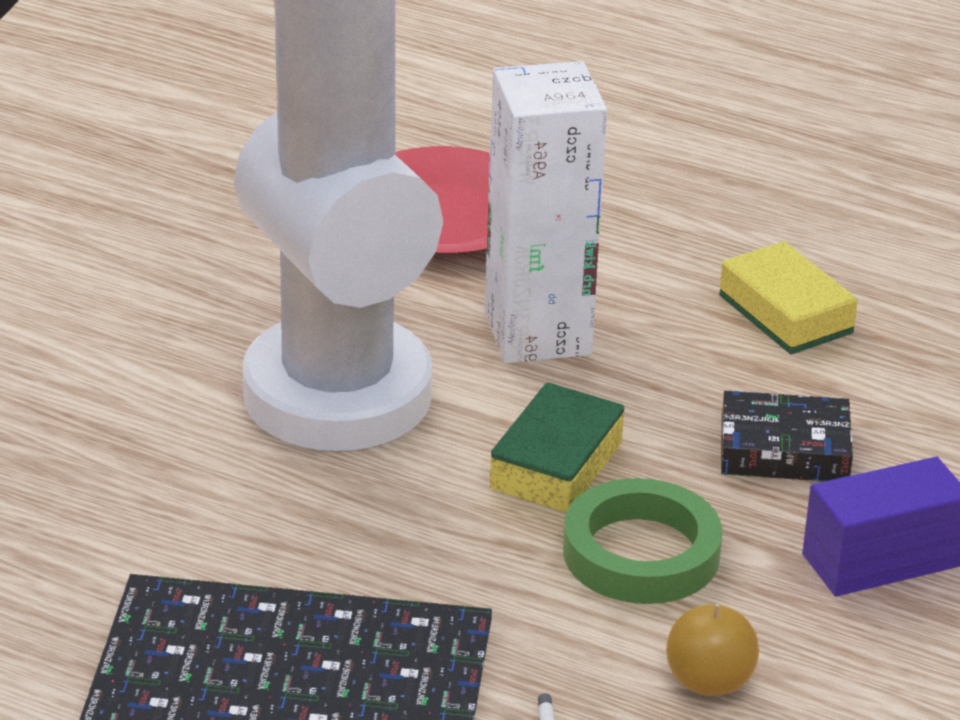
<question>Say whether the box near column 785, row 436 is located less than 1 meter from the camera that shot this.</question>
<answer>no</answer>
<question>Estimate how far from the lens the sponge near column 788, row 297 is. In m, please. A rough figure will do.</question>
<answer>2.1 meters</answer>
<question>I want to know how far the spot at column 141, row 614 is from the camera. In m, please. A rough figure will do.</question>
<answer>1.8 meters</answer>
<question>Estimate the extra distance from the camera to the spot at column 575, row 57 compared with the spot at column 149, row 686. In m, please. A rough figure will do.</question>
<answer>0.7 meters</answer>
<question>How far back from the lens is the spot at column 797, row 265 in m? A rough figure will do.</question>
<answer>2.2 meters</answer>
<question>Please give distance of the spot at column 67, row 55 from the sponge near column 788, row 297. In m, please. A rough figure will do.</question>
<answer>0.7 meters</answer>
